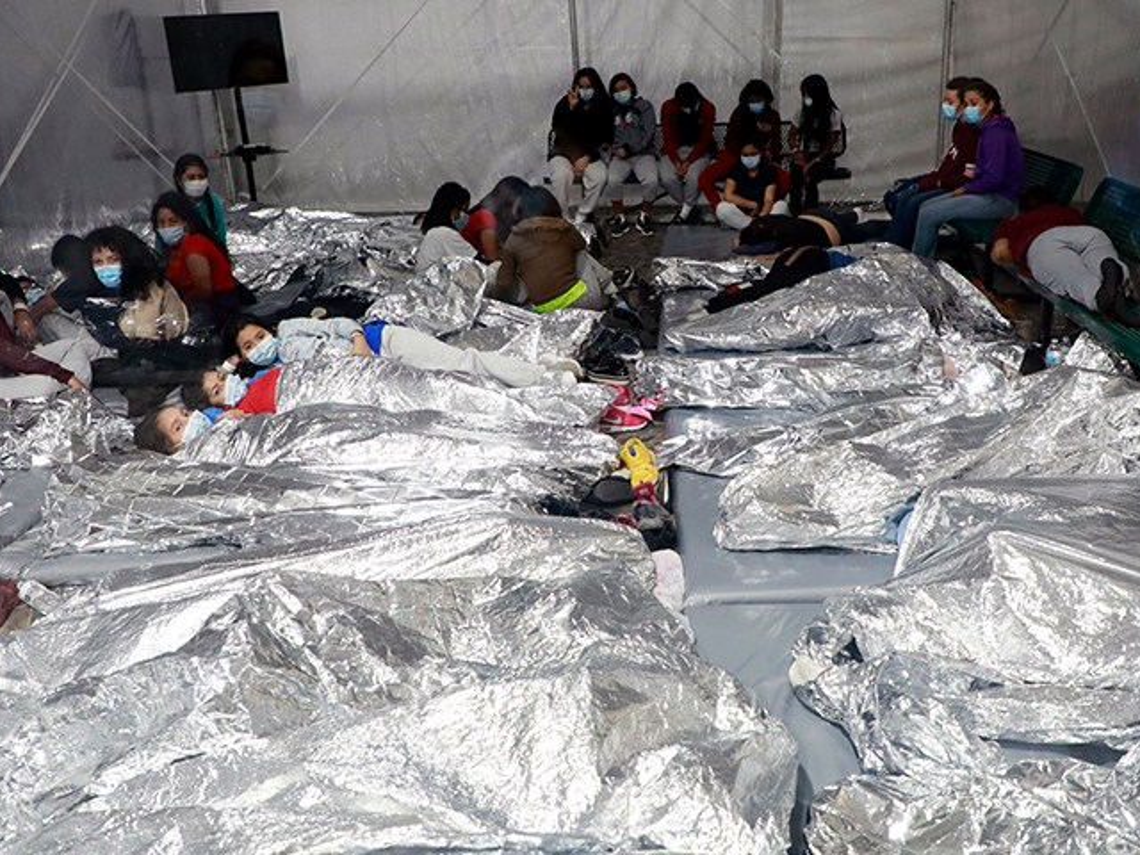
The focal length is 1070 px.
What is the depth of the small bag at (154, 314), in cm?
389.3
